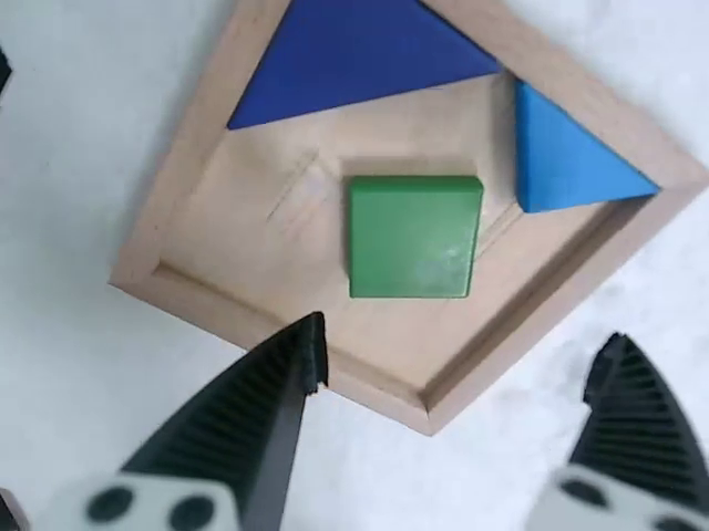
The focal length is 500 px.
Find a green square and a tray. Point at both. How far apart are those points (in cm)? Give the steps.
Green square: at (414, 235), depth ~ 14.3 cm
Tray: at (183, 160), depth ~ 13.6 cm
Offset across the image ~ 6.7 cm
Depth offset = 14.3 - 13.6 = 0.7 cm
Total distance = sqrt(offset across the image**2 + depth offset**2) = sqrt(6.7**2 + 0.7**2) = 6.7 cm
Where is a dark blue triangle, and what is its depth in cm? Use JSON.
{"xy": [355, 50], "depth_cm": 11.9}
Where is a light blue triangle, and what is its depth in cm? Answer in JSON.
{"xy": [565, 156], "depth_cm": 12.9}
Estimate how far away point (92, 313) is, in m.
0.167
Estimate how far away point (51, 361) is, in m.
0.178
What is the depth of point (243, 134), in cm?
13.5
